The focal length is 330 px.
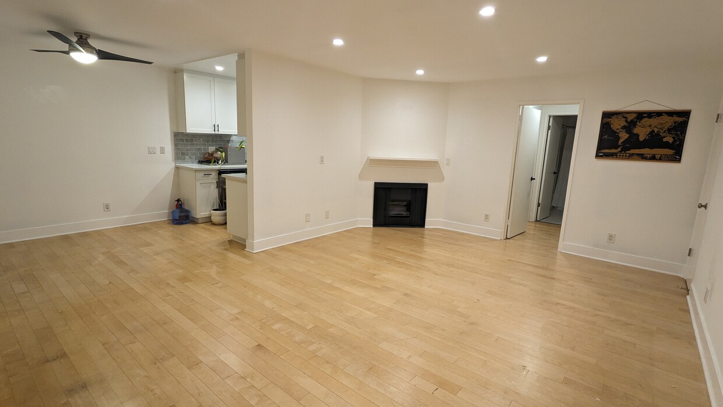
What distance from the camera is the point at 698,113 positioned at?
3.71 metres

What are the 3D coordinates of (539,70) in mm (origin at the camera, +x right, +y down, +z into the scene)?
(2279, -1703, 4293)

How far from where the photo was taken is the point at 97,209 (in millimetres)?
4930

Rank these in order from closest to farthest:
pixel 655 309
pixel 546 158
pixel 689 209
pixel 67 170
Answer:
pixel 655 309
pixel 689 209
pixel 67 170
pixel 546 158

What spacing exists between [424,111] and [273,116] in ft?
8.48

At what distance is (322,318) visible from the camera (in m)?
2.71

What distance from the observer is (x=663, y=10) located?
231 cm

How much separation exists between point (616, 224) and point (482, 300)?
8.14 ft

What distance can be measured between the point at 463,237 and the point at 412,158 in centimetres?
152

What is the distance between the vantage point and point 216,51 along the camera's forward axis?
4.03 m

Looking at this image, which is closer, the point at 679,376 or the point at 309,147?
the point at 679,376

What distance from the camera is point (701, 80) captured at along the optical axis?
366 cm

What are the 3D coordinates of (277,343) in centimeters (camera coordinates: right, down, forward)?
(-59, 99, 235)

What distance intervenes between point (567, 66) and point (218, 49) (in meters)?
4.13

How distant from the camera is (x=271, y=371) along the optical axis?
2068 mm

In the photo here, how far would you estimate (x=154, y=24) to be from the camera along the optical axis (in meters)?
3.09

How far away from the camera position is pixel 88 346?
224 centimetres

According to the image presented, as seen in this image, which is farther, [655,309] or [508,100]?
[508,100]

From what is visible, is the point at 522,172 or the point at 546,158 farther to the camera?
the point at 546,158

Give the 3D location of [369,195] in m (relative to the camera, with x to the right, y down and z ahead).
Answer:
(0.14, -0.14, 5.69)

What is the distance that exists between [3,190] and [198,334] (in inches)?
152

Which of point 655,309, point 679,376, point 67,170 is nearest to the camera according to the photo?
point 679,376

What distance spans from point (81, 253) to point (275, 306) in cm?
280
